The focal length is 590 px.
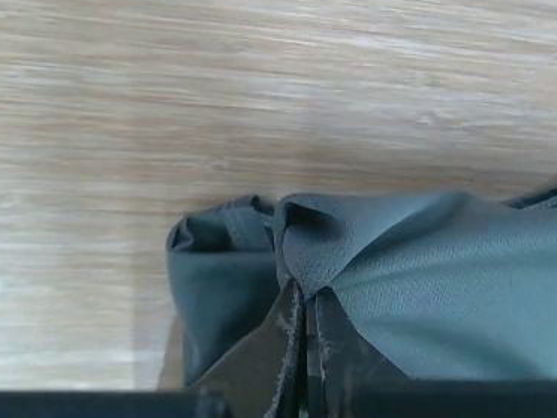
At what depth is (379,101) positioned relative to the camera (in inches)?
9.51

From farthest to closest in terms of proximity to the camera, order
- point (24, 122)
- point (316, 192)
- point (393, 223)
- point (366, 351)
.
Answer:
1. point (316, 192)
2. point (24, 122)
3. point (393, 223)
4. point (366, 351)

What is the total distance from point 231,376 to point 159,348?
16.3 cm

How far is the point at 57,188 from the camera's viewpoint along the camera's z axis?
22.6 cm

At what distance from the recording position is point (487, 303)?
21.5cm

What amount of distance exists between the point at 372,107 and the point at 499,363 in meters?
0.114

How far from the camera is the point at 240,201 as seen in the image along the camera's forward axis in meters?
0.235

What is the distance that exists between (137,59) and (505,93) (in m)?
0.153

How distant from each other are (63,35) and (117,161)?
0.159 feet

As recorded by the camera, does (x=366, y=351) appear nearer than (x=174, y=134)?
Yes

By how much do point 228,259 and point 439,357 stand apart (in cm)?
8.7

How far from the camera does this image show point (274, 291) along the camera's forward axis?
0.717ft

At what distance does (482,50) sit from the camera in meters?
0.246

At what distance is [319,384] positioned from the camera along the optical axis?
0.271ft

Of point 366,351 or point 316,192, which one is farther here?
point 316,192

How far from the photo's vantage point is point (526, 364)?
0.227 metres

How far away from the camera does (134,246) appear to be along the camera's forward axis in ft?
0.767

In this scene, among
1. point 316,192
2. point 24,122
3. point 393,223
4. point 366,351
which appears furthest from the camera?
point 316,192

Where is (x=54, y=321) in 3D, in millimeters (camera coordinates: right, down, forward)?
(-86, 44, 233)

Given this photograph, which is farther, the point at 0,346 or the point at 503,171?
the point at 503,171

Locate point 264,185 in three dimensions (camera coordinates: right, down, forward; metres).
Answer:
(-0.005, -0.009, 0.238)

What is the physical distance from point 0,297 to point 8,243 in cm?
2.1

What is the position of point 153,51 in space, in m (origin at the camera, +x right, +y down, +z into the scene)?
(-0.046, -0.059, 0.225)
